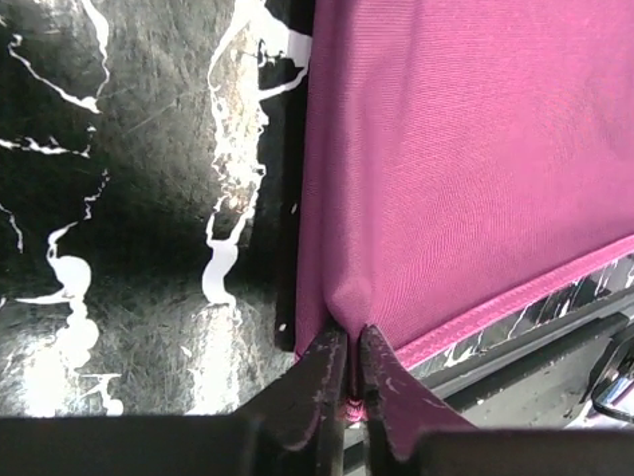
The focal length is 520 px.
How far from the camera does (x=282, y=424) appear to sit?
0.075 metres

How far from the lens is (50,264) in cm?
10.4

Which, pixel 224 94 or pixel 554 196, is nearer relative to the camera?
pixel 224 94

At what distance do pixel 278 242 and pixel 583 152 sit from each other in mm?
142

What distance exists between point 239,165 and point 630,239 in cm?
23.6

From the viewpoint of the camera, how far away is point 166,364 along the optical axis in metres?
0.133

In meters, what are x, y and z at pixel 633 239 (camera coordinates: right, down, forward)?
(0.170, 0.000, 0.266)

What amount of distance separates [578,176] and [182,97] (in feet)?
0.569

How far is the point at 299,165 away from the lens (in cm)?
12.9

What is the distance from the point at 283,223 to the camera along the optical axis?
0.442ft

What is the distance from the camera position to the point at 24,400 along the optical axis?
0.375 feet

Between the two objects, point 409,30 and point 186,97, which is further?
point 409,30

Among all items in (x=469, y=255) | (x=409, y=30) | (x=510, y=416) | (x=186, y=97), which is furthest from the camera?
(x=510, y=416)

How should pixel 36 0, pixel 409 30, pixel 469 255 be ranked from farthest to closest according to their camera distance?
pixel 469 255 > pixel 409 30 > pixel 36 0

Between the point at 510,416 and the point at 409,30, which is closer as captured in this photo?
the point at 409,30

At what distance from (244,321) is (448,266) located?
7.6cm

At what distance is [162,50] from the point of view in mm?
97

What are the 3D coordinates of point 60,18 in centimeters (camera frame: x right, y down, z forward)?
(-4.0, -3.4, 8.6)

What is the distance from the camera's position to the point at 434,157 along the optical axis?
0.152 metres

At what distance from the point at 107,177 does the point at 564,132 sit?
16.3 cm

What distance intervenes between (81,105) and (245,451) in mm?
80

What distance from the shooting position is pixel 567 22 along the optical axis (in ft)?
0.539

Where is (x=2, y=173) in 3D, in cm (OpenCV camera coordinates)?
(-5.2, -1.1, 9.1)
